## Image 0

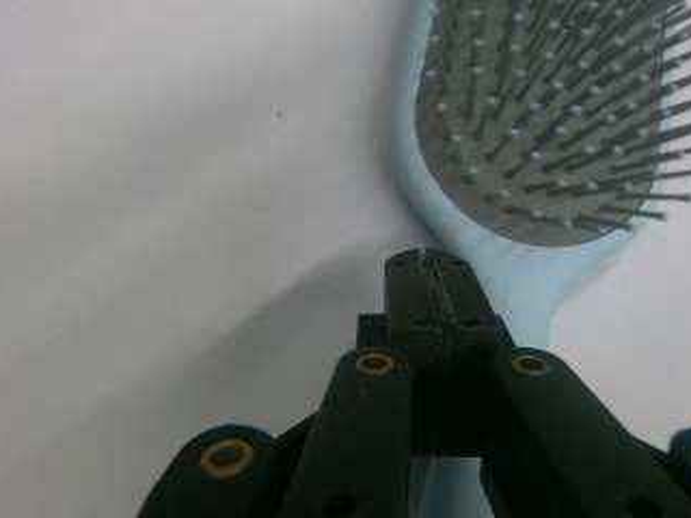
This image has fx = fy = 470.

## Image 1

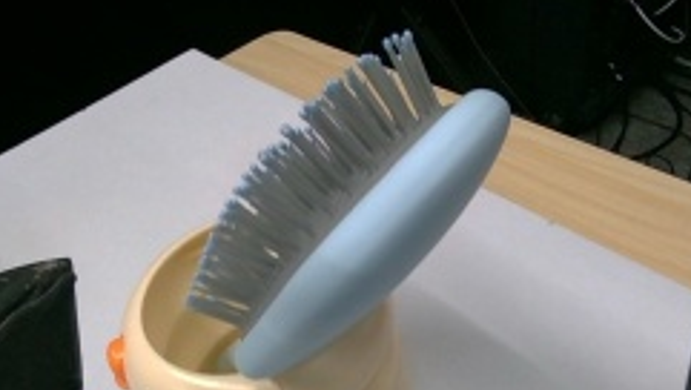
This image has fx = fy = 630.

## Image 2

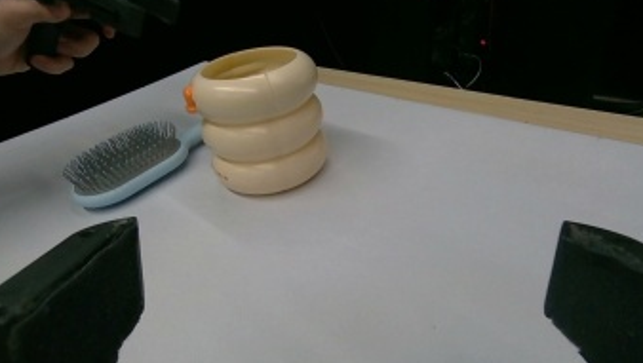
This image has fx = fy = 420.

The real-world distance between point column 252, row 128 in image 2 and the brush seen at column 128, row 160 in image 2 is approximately 0.15 m.
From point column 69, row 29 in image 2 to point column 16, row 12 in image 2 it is 0.04 m.
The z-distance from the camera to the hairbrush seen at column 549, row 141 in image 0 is 0.10 m.
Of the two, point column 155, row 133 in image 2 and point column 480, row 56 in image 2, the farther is point column 480, row 56 in image 2.
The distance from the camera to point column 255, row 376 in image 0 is 0.12 m.
